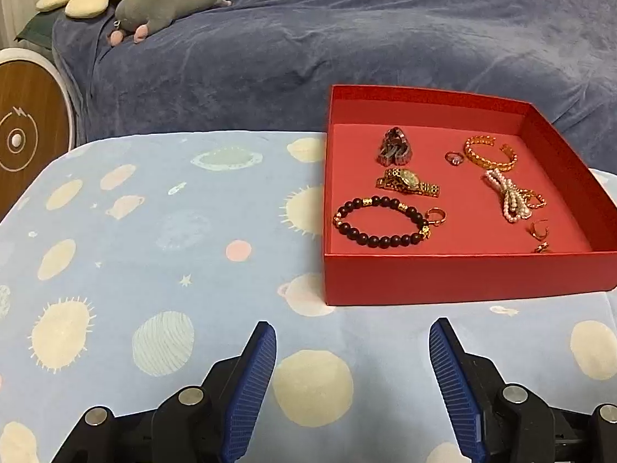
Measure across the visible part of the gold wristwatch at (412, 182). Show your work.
Actual size: about 5.3 cm
Opposite edges: (382, 176), (440, 188)
Apparent size = sqrt((440 - 382)^2 + (188 - 176)^2) = 59 px
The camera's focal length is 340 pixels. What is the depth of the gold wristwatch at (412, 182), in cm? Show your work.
Depth = focal length * actual size / apparent size = 340 * 5.3 / 59 = 30.5 cm
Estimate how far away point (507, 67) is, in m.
0.662
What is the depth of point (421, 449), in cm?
15.5
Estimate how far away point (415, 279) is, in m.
0.195
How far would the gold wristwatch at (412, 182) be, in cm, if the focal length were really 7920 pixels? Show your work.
Depth = focal length * actual size / apparent size = 7920 * 5.3 / 59 = 711.5 cm
